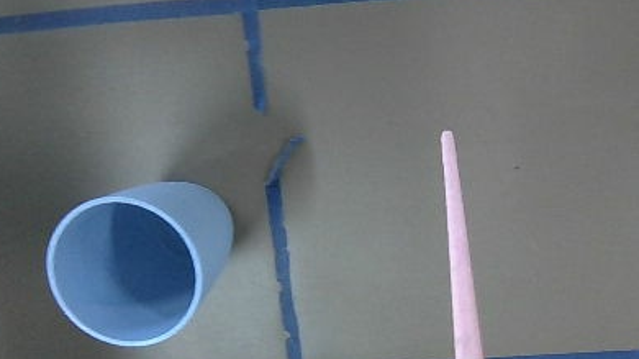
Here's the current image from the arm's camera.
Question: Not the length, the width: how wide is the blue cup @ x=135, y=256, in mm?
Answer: 100mm

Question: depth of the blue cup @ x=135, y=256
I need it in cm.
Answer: 45.8cm

